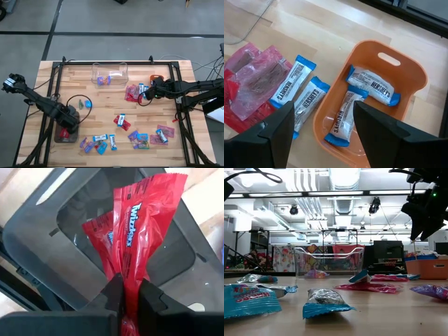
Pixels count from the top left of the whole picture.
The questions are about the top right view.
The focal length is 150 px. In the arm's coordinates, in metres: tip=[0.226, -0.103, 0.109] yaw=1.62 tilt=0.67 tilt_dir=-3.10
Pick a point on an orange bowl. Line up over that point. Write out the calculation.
Orange bowl: at (411, 92)
Spot straight below the gripper: (321, 118)
Gap right in the image: about 0.125 m
Gap up in the image: about 0.036 m
Image right, in the arm's axes = (cos(yaw), sin(yaw)) = (cos(1.62), sin(1.62)) = (-0.049, 0.999)
Image up, in the arm's axes = (-sin(yaw), cos(yaw)) = (-0.999, -0.049)
Move = gap right * image right + gap up * image up = 0.125 * (-0.049, 0.999) + 0.036 * (-0.999, -0.049) = (-0.042, 0.123) m
Goal = tip + move = (0.226, -0.103) + (-0.042, 0.123) = (0.184, 0.020) m
Length of the move = sqrt((-0.042)^2 + 0.123^2) = 0.130 m
Lined up to begin with (within 0.02 m)? 0.130 >= 0.02, so no
